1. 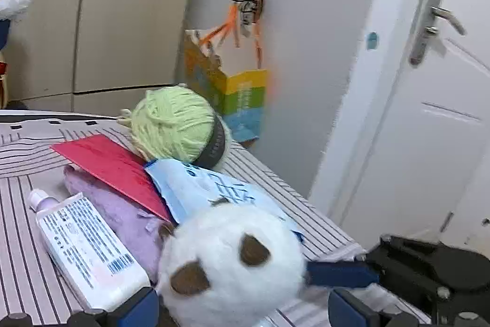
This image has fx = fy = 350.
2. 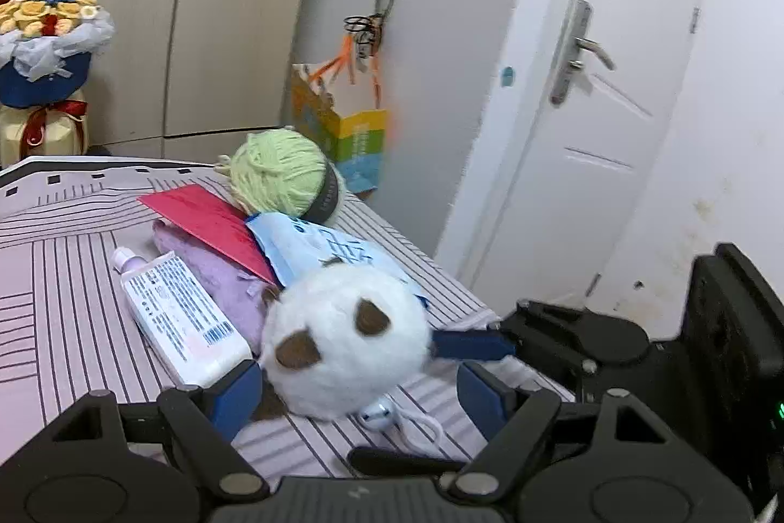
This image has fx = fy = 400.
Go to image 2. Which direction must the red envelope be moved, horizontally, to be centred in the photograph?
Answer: right
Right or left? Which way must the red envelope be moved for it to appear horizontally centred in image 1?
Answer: right
